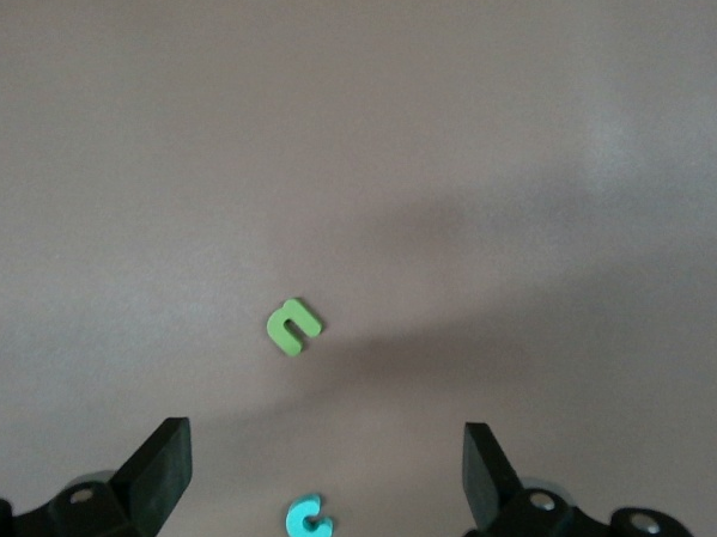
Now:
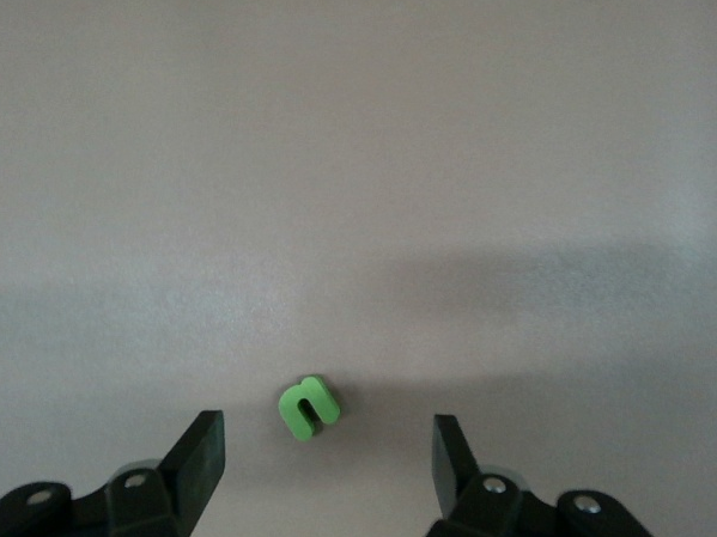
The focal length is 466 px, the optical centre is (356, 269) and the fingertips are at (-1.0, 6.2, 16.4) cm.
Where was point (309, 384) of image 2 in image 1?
[291, 306]
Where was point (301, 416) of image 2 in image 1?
[288, 334]
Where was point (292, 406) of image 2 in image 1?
[279, 327]
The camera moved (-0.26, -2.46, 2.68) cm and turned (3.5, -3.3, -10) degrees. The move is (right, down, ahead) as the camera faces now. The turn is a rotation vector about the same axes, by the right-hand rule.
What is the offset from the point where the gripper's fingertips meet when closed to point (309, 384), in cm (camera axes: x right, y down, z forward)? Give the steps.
Same point in image 1: (291, 306)
Lens distortion: small
Without the rotation = (291, 306) rotated by (-3.5, 3.3, 10) degrees = (310, 325)
Shift in y = 325 - 384 = -59 px
Pixels from centre = 325 - 269 = 56 px
Depth = (focal length * move down - pixels from centre * move ahead) / shift = (466 * (-2.46) - 56 * 2.68) / (-59) = (-1146.36 - 150.08) / (-59) = -1296.44 / (-59) = 22.0 cm
Right of the camera = (x - centre x) * depth / focal length = (309 - 356) * 22.0 / 466 = -2.2 cm
Down from the camera = (y - centre y) * depth / focal length = (384 - 269) * 22.0 / 466 = 5.4 cm
From the fingertips = (right, down, depth) - fingertips = (-2.2, 5.4, 22.0) - (-1.0, 6.2, 16.4) = (-1.2, -0.8, 5.6) cm
Would the fingertips close on that exact spot? no
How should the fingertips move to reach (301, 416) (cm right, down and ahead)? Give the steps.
Same point in image 1: (288, 334)
Lens distortion: small
Without the rotation = (288, 334) rotated by (-3.5, 3.3, 10) degrees = (302, 352)
Shift in y = 352 - 416 = -64 px
Pixels from centre = 352 - 269 = 83 px
Depth = (focal length * move down - pixels from centre * move ahead) / shift = (466 * (-2.46) - 83 * 2.68) / (-64) = (-1146.36 - 222.44) / (-64) = -1368.8 / (-64) = 21.4 cm
Right of the camera = (x - centre x) * depth / focal length = (301 - 356) * 21.4 / 466 = -2.5 cm
Down from the camera = (y - centre y) * depth / focal length = (416 - 269) * 21.4 / 466 = 6.8 cm
From the fingertips = (right, down, depth) - fingertips = (-2.5, 6.8, 21.4) - (-1.0, 6.2, 16.4) = (-1.5, 0.6, 5.0) cm
Would the fingertips close on that exact spot? no
